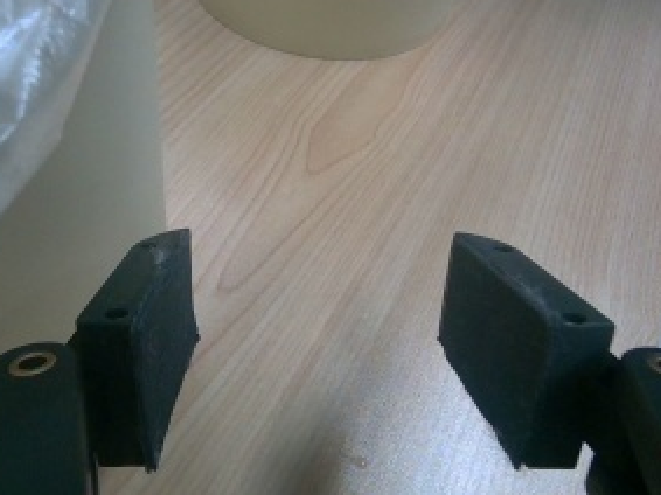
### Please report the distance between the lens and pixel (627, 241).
Around 19.4 cm.

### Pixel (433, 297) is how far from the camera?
16.6 cm or so.

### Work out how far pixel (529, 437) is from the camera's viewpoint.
7.9 cm.

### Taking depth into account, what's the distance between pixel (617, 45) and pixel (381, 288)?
About 20.2 cm, straight-line.

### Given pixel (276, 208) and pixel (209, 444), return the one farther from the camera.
Probably pixel (276, 208).

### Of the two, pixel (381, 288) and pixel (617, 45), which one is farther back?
Pixel (617, 45) is further.

